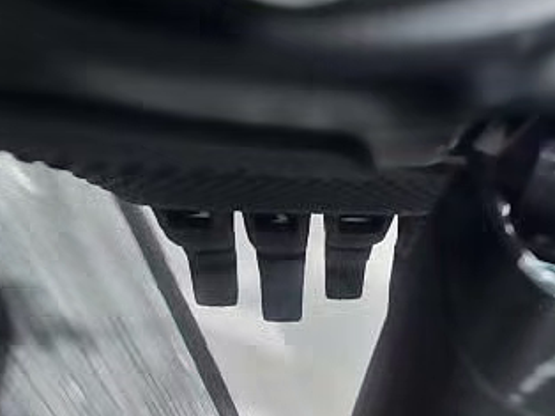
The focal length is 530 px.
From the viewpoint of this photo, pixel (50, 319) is 66.7 cm away.
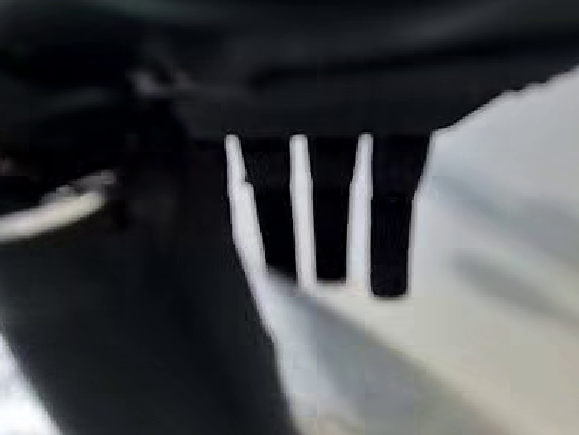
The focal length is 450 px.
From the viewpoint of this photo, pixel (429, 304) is 43.8 cm away.
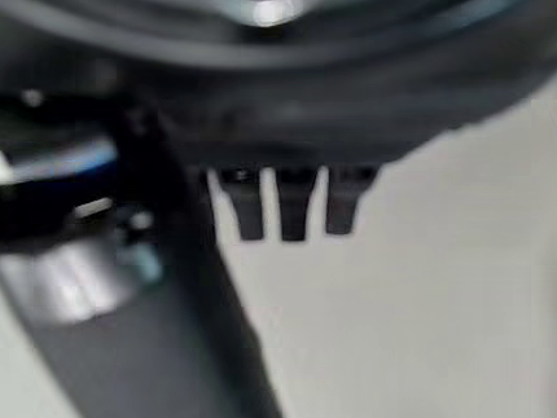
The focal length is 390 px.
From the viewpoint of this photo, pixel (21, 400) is 41.0 cm away.
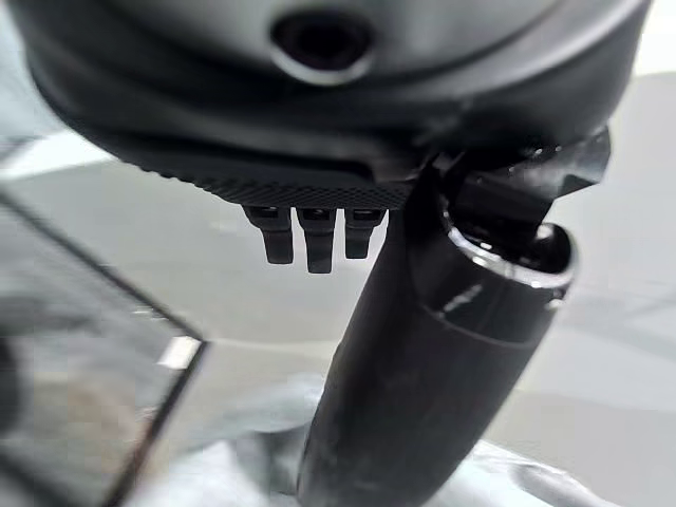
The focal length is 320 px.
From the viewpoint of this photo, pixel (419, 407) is 7.4 cm away.
